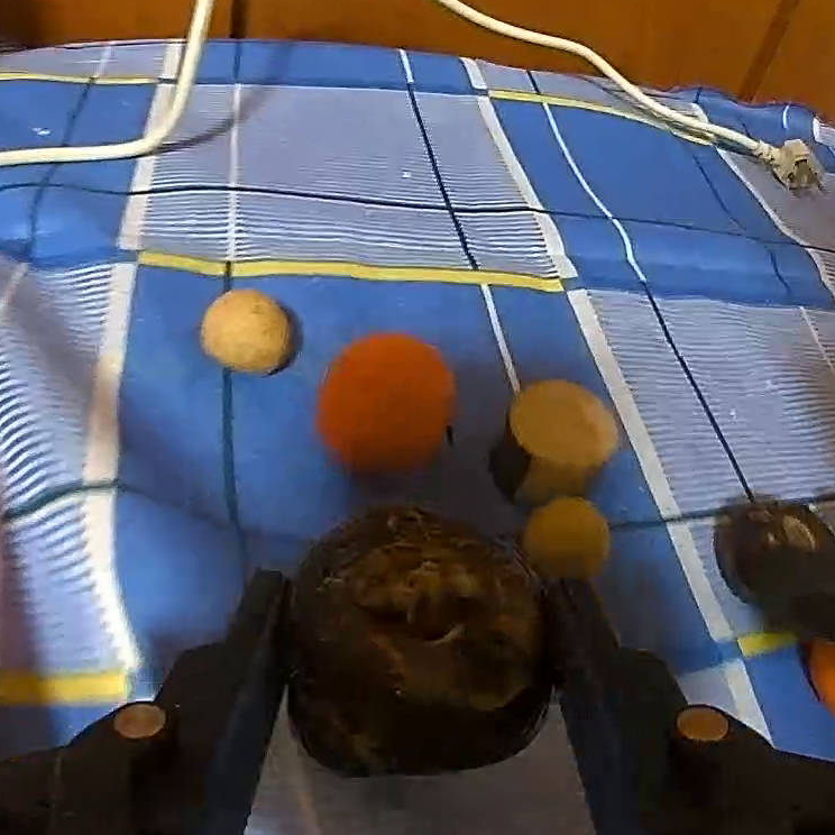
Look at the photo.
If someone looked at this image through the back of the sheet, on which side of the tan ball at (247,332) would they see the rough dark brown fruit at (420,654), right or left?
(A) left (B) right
A
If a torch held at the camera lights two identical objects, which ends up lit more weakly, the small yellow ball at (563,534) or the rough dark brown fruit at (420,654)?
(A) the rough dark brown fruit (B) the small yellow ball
B
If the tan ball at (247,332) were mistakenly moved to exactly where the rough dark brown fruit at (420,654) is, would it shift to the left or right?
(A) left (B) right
B
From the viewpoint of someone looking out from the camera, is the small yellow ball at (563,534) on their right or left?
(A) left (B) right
B
